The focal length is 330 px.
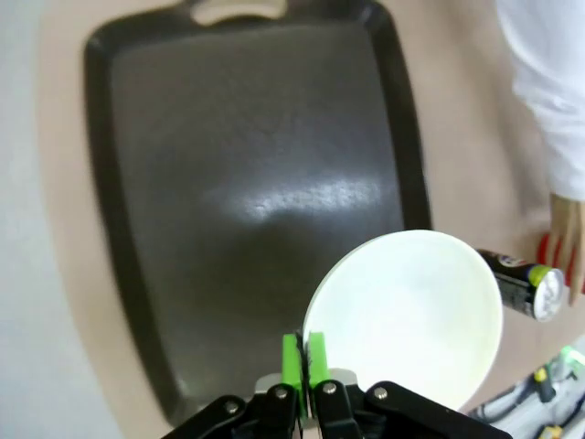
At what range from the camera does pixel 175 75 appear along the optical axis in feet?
0.84

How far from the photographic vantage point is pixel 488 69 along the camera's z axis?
1.070 ft

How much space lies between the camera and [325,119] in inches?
11.30

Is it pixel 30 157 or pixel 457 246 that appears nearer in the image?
pixel 457 246

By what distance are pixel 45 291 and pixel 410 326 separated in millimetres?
308

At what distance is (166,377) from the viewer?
0.897 feet

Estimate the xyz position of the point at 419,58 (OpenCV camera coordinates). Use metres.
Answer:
(0.135, -0.177, 0.305)

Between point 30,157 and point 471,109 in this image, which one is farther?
point 471,109

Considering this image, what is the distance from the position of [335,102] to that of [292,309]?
19.3cm

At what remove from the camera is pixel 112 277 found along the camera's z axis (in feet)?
0.79

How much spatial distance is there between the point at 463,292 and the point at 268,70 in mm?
236

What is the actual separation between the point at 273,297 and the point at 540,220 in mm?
373

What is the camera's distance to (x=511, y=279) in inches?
10.49

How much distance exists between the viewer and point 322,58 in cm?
28.1

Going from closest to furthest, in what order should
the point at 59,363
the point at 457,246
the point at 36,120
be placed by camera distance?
the point at 457,246 < the point at 36,120 < the point at 59,363

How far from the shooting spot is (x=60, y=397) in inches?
10.09

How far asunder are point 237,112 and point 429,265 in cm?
20.3

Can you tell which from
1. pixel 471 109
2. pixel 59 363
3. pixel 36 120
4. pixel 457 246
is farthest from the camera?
pixel 471 109

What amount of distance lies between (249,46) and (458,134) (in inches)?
9.27

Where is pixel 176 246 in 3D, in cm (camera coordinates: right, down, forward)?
(-9.8, 1.9, 27.0)

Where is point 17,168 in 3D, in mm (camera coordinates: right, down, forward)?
(-257, -52, 231)

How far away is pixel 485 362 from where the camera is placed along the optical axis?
13.7cm

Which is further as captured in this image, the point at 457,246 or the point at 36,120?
the point at 36,120
